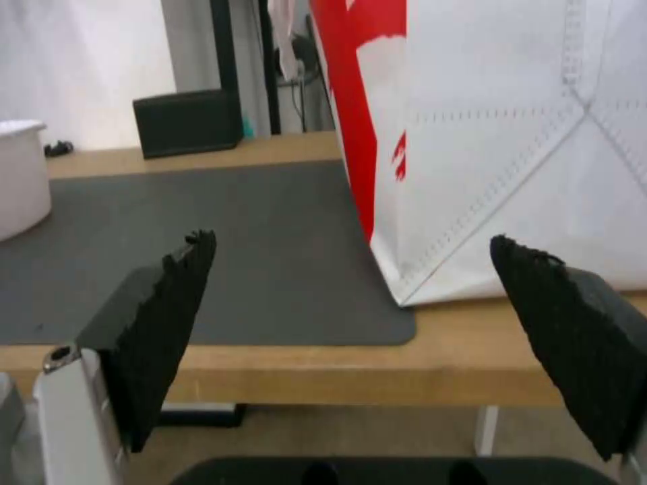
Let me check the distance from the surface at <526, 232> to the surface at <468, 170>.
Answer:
The surface at <526, 232> and the surface at <468, 170> sit about 5.8 centimetres from each other.
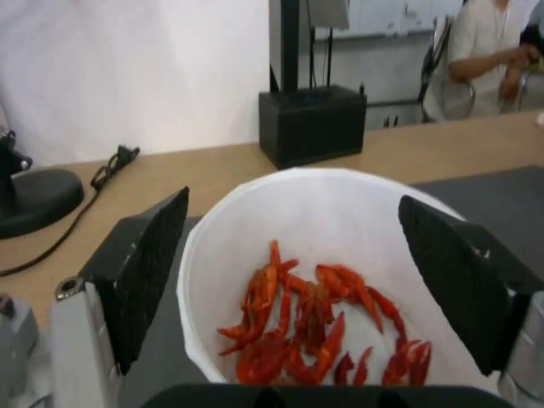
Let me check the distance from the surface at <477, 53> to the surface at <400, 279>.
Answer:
The surface at <477, 53> and the surface at <400, 279> sit about 212.3 centimetres from each other.
